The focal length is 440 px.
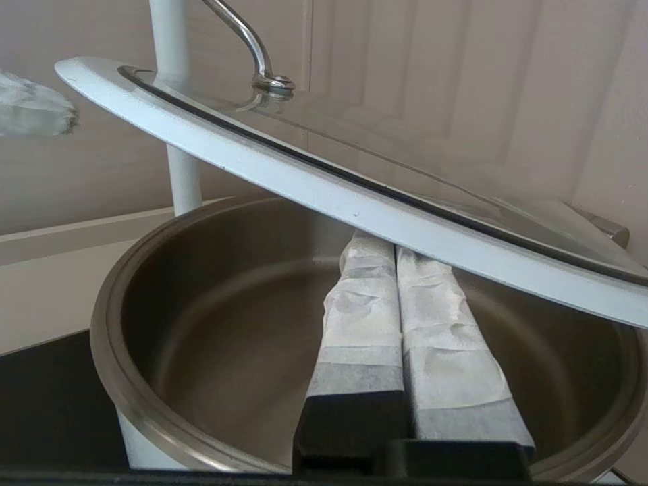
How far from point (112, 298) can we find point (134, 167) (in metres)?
0.381

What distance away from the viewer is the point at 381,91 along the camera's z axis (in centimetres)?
55.8

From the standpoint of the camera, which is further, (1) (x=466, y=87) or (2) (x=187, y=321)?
(1) (x=466, y=87)

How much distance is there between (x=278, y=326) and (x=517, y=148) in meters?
0.282

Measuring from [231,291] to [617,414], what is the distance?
30.4 centimetres

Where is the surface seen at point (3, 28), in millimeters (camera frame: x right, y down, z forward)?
(-331, -222, 473)

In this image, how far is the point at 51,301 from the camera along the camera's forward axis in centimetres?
43.4

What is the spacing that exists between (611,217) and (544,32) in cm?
17.2

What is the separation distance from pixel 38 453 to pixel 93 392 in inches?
2.04

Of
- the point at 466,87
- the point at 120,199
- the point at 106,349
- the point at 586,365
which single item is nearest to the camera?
the point at 106,349

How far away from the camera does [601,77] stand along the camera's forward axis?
33.4 cm

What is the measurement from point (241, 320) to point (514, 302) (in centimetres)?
23.2

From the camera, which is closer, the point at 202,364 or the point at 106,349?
the point at 106,349

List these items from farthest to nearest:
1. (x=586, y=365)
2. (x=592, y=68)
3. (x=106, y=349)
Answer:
(x=592, y=68), (x=586, y=365), (x=106, y=349)

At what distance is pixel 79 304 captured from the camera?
0.432m

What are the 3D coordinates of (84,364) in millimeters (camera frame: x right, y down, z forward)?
(-190, 97, 358)

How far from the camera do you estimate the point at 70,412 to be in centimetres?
31.7

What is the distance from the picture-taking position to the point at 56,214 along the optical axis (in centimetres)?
55.3

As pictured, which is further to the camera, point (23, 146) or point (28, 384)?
point (23, 146)

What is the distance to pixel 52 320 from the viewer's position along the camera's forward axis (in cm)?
41.0

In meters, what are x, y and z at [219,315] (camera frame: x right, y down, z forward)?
(-0.089, 0.062, 0.379)

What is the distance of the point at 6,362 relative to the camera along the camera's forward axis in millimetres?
358

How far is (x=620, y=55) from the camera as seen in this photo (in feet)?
1.047
